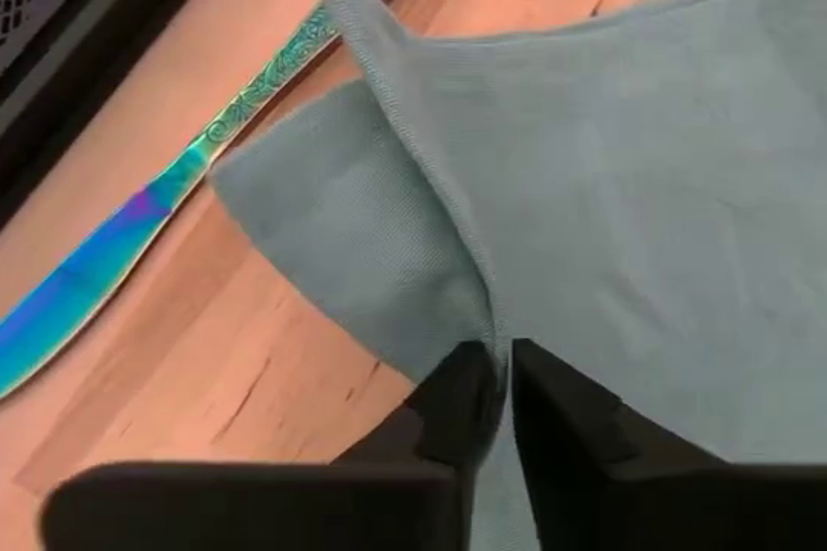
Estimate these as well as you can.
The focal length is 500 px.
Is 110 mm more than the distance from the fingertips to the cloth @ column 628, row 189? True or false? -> true
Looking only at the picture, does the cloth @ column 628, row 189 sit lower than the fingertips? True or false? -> false
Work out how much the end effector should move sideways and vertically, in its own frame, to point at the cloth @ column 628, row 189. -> 46 mm right, 29 mm up
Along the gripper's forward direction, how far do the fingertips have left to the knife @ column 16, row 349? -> 35 mm
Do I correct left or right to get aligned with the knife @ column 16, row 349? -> left
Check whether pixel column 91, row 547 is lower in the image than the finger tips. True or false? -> true
